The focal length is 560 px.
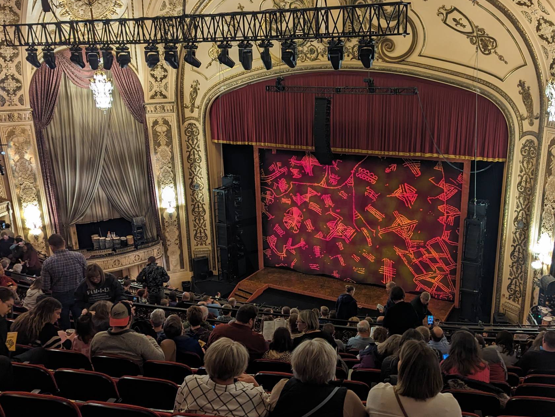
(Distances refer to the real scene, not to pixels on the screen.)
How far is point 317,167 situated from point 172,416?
1103 cm

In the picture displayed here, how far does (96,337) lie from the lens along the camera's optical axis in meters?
4.16

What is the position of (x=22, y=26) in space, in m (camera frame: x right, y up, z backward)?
(-4.64, 3.32, -10.72)

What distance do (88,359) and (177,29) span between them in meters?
6.86

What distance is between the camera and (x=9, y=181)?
1172 centimetres

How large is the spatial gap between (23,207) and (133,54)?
4.00m

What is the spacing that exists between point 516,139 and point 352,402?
9.17 m

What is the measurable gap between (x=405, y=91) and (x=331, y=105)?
171 centimetres

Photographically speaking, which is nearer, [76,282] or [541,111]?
[76,282]

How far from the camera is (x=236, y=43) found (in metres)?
12.9

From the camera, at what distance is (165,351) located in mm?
4468

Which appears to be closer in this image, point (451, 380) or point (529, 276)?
point (451, 380)

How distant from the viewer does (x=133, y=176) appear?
44.6ft

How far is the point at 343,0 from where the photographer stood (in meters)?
11.0

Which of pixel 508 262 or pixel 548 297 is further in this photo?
pixel 508 262

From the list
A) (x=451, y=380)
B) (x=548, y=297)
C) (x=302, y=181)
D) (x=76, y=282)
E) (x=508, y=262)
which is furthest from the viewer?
(x=302, y=181)

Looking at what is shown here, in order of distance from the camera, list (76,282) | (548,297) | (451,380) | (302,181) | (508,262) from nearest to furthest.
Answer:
(451,380) → (76,282) → (548,297) → (508,262) → (302,181)

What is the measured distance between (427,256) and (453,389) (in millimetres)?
9166

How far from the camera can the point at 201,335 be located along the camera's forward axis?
5.76 metres

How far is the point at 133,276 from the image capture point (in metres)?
13.6

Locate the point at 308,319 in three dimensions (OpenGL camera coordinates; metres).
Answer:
(0.30, -1.07, -5.36)

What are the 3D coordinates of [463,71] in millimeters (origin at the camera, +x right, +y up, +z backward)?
(3595, 2650, -10759)

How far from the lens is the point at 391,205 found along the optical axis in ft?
41.7
